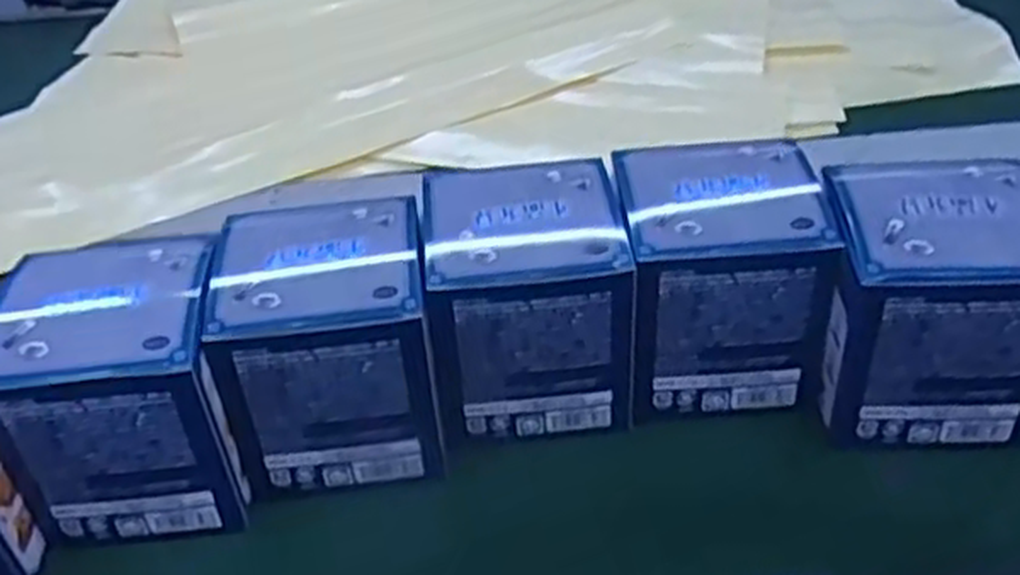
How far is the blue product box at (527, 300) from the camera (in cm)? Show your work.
Opposite edges: (525, 165), (525, 440)
Actual size ≈ 11.8 cm
Size in pixels = 440 - 165 = 275 px
Focal length ≈ 990 px
Distance = focal length * actual size / size in pixels = 990 * 11.8 / 275 = 42.5 cm
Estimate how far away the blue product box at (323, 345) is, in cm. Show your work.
Opposite edges: (301, 207), (333, 490)
Actual size ≈ 11.9 cm
Size in pixels = sqrt((333 - 301)^2 + (490 - 207)^2) = 285 px
Distance = focal length * actual size / size in pixels = 990 * 11.9 / 285 = 41.3 cm
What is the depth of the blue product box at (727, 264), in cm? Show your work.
Opposite edges: (727, 142), (727, 414)
Actual size ≈ 11.7 cm
Size in pixels = 414 - 142 = 272 px
Distance = focal length * actual size / size in pixels = 990 * 11.7 / 272 = 42.6 cm
